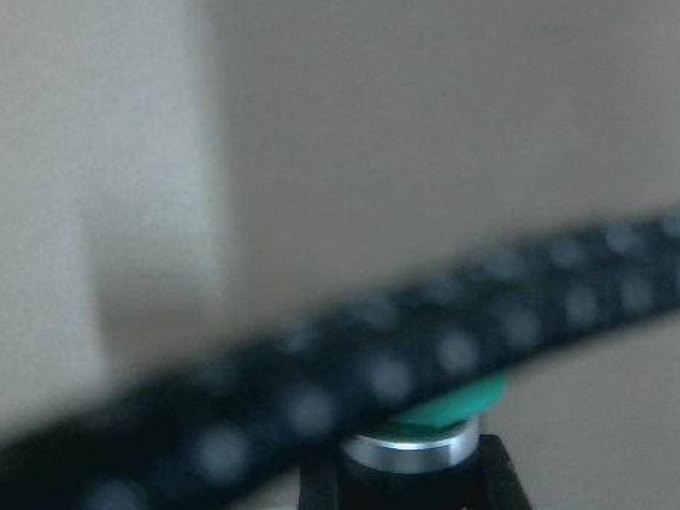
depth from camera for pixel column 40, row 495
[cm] 12.2
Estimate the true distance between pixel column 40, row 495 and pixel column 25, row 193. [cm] 6.5
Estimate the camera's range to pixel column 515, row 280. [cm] 16.0
